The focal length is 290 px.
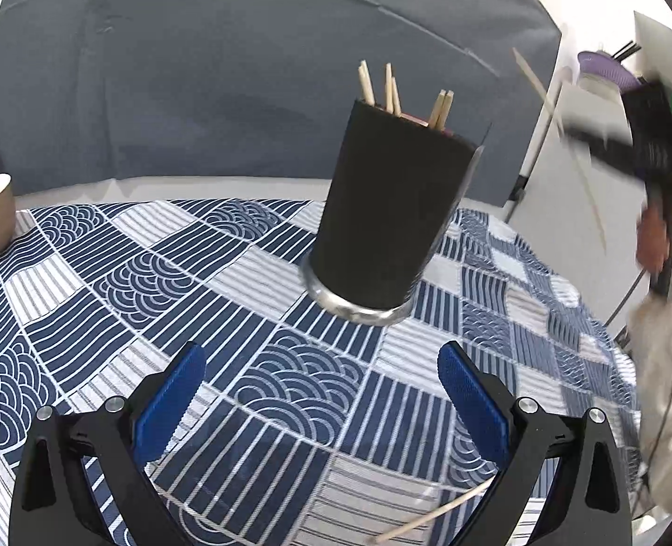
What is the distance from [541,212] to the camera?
0.687 m

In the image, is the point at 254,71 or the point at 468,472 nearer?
the point at 468,472

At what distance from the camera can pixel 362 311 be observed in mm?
235

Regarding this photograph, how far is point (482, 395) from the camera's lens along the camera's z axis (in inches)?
3.03

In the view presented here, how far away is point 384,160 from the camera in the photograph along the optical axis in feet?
0.569

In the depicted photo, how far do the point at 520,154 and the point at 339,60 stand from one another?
591 millimetres

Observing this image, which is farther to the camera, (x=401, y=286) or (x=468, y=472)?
(x=401, y=286)

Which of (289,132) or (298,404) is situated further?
(289,132)

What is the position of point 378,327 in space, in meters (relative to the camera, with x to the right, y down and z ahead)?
(0.036, 0.046, 0.238)

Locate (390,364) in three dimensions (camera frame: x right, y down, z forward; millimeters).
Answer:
(41, 69, 210)

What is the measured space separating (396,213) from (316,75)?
28.1 cm

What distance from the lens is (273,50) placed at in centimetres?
28.6

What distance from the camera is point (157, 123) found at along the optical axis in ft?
0.932

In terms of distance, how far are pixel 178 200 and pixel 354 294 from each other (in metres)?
0.238

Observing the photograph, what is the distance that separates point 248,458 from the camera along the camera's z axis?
0.417 feet

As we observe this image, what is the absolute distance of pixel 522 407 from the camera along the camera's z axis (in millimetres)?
65

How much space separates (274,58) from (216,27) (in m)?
0.091

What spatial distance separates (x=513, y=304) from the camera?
33.4 cm

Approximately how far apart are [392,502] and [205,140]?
424 mm

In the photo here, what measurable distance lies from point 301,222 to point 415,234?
0.586 feet

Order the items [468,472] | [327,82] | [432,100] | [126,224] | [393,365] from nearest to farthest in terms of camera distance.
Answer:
[468,472] < [393,365] < [126,224] < [327,82] < [432,100]

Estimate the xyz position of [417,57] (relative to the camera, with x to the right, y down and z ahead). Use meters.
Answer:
(0.139, -0.346, 0.363)

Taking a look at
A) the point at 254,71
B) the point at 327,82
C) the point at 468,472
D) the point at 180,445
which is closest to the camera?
the point at 180,445
